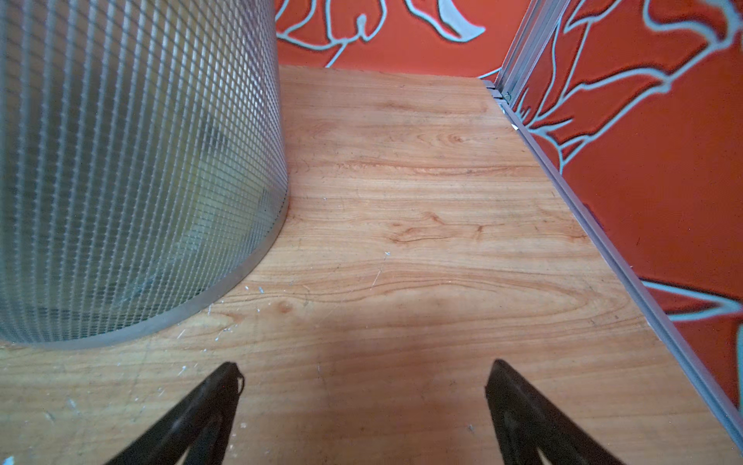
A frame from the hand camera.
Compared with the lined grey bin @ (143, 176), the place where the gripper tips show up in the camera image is lower.
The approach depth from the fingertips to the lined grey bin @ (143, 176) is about 1.3 in.
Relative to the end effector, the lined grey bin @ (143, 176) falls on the left.
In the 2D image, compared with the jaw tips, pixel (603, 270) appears higher.
